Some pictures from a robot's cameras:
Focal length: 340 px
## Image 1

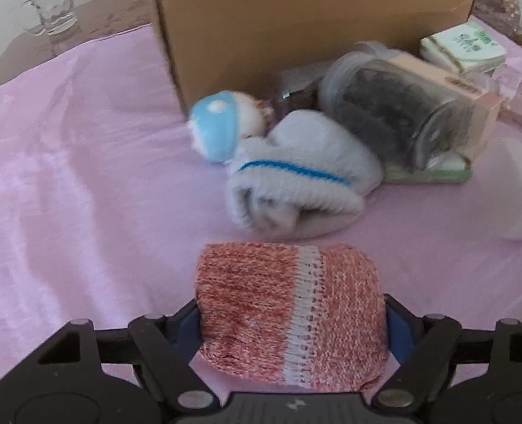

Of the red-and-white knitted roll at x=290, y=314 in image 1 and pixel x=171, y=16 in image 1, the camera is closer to the red-and-white knitted roll at x=290, y=314 in image 1.
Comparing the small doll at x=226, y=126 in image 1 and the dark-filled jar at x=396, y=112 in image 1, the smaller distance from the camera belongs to the dark-filled jar.
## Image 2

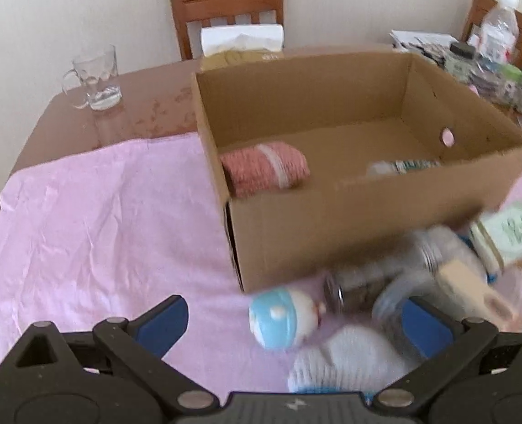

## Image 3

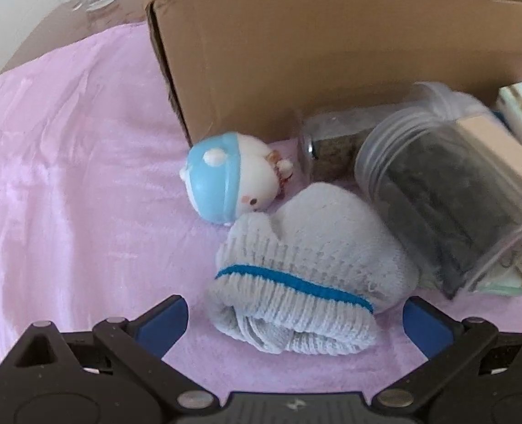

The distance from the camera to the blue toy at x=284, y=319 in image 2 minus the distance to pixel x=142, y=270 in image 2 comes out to -7.8 centimeters.
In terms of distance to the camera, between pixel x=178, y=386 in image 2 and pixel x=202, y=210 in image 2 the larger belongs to pixel x=202, y=210 in image 2.
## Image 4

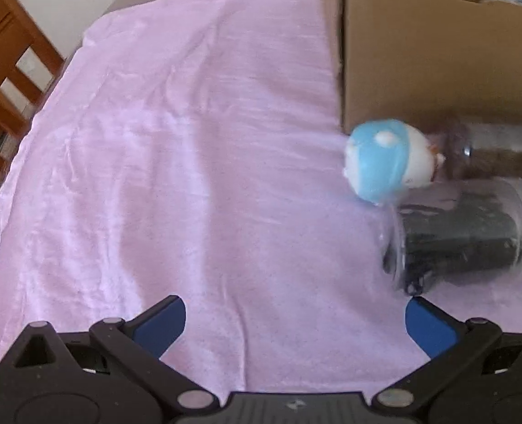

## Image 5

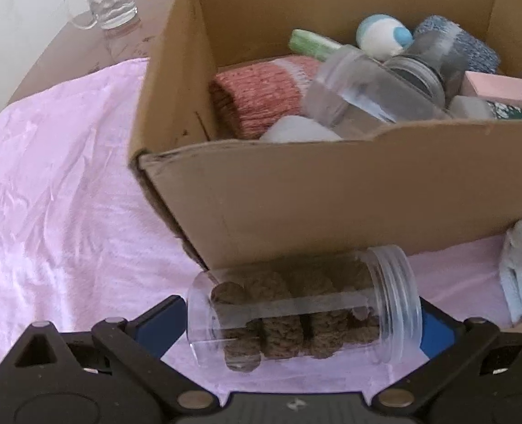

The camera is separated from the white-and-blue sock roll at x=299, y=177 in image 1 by 16.5 centimeters.
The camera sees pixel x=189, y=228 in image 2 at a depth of 32.5 centimeters.
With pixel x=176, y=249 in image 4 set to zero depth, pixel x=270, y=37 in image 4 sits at 8.6 centimeters.
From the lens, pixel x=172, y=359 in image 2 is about 23.5 centimeters away.
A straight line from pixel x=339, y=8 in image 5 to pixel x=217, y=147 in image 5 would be 23.5 centimeters long.
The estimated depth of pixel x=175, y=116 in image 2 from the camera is 48.4 centimeters.
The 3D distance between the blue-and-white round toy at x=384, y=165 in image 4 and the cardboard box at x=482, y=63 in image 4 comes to 8.1 centimeters.
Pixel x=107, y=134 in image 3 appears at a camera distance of 23.6 centimeters.
